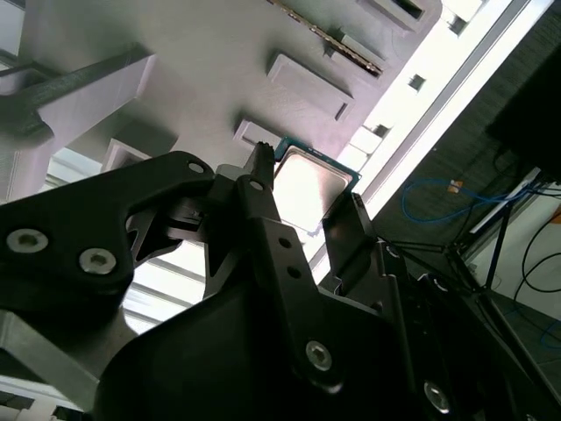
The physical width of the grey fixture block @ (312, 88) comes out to 0.017 m.
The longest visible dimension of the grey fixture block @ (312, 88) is 0.059 m.
